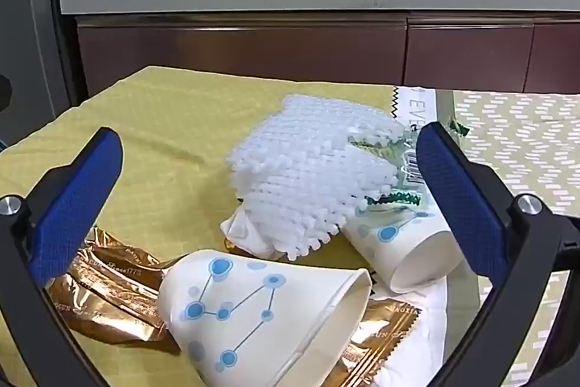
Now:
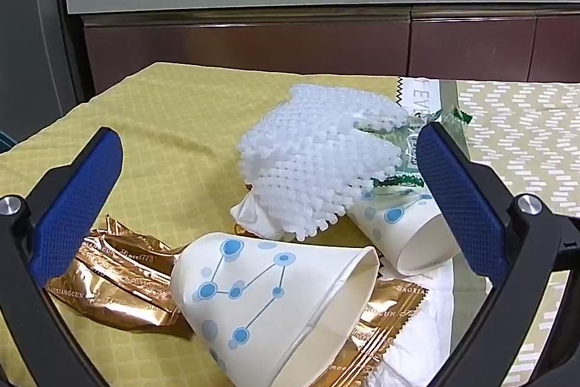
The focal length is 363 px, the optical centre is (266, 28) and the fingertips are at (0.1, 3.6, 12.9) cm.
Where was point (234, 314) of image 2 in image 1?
[222, 336]
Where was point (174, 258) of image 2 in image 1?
[162, 273]
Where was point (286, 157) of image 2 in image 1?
[278, 171]
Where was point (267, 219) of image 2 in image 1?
[258, 236]
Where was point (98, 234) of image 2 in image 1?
[86, 245]
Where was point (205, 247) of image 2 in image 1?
[193, 266]
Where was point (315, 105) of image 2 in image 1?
[308, 117]
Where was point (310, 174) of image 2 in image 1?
[303, 191]
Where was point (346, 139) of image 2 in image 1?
[341, 155]
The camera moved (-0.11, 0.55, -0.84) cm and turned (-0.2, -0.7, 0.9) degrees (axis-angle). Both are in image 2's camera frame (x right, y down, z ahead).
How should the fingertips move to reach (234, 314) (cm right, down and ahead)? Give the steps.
In image 1: (222, 336)
Lens distortion: too large to triangulate
Depth by eye ~ 11.5 cm
Right of the camera ~ -1.3 cm
Down from the camera ~ 11.7 cm
Offset = (right, down, depth) - fingertips = (-1.3, 11.7, 11.5) - (0.1, 3.6, 12.9) = (-1.4, 8.1, -1.4) cm
Would closing now pinch that exact spot? no
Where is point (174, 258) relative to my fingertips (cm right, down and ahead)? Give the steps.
In image 1: (162, 273)
Lens distortion: too large to triangulate
Depth by eye ~ 18.1 cm
Right of the camera ~ -5.5 cm
Down from the camera ~ 13.8 cm
Offset = (right, down, depth) - fingertips = (-5.5, 13.8, 18.1) - (0.1, 3.6, 12.9) = (-5.6, 10.2, 5.2) cm
Would closing now pinch that exact spot? no
